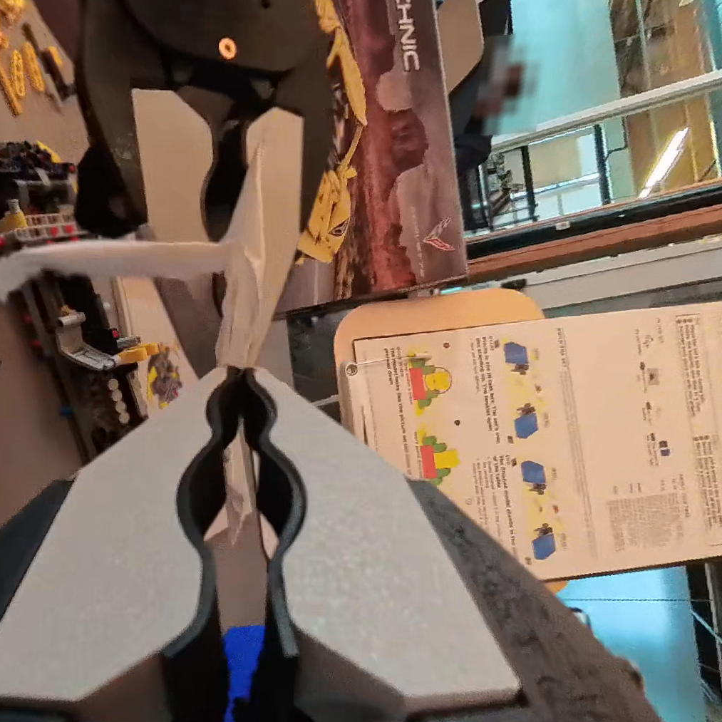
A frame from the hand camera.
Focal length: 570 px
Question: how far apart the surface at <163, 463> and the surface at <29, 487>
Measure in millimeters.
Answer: ~290 mm

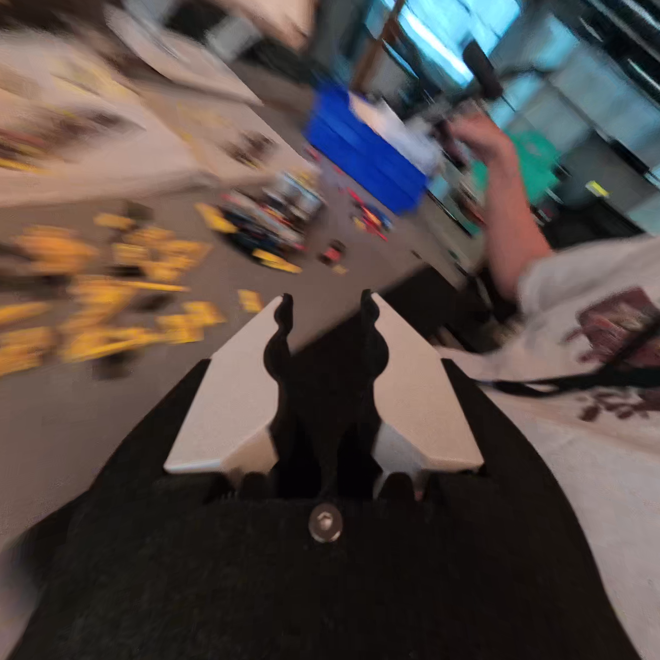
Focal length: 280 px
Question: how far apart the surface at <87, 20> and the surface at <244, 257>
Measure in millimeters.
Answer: ~340 mm

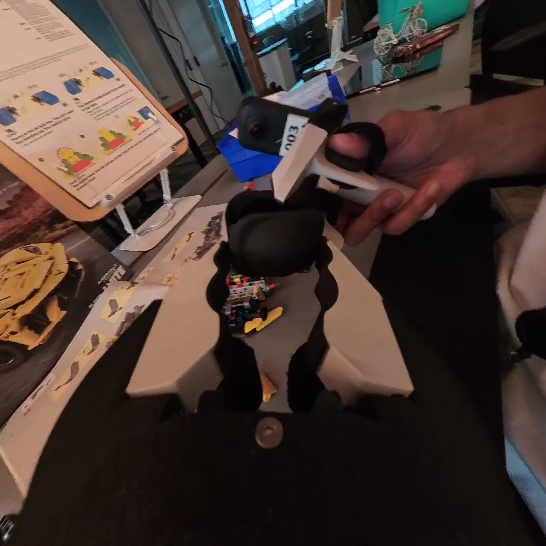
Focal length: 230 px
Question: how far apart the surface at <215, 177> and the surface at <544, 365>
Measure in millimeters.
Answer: ~760 mm

